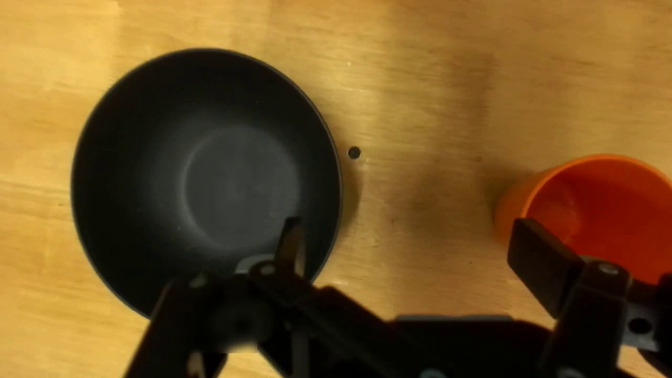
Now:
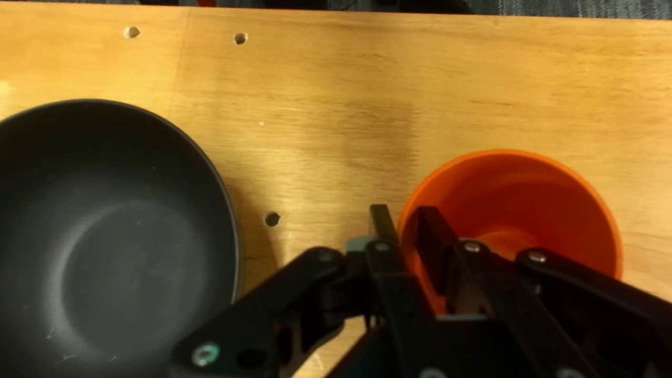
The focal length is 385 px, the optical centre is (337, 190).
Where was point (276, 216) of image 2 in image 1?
[358, 151]
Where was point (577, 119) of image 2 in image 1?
[653, 85]
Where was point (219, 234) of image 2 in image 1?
[312, 165]
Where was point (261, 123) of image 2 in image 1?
[349, 63]
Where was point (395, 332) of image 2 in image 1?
on the gripper
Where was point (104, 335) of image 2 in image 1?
[219, 231]
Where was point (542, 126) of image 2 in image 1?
[615, 89]
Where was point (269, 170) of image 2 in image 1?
[353, 108]
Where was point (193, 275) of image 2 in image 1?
[288, 193]
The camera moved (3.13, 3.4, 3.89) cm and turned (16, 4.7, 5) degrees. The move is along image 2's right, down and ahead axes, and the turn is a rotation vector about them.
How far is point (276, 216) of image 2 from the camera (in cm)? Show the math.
In image 1: (358, 151)
Lens distortion: small
Without the rotation = (358, 151) rotated by (-16, -4.7, -5) degrees = (328, 259)
Parallax in x = 328 - 276 = 52 px
Pixels from centre = 328 - 337 = -9 px
Depth = (focal length · move right - pixels from centre · move ahead) / parallax = (385 · 3.13 - (-9) · 3.89) / 52 = (1205.05 - (-35.01)) / 52 = 1240.06 / 52 = 23.8 cm
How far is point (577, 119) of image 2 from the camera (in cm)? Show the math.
In image 1: (653, 85)
Lens distortion: small
Without the rotation = (653, 85) rotated by (-16, -4.7, -5) degrees = (587, 175)
Parallax in y = 175 - 119 = 56 px
Pixels from centre = 175 - 190 = -15 px
Depth = (focal length · move down - pixels from centre · move ahead) / parallax = (385 · 3.4 - (-15) · 3.89) / 56 = (1309 - (-58.35)) / 56 = 1367.35 / 56 = 24.4 cm
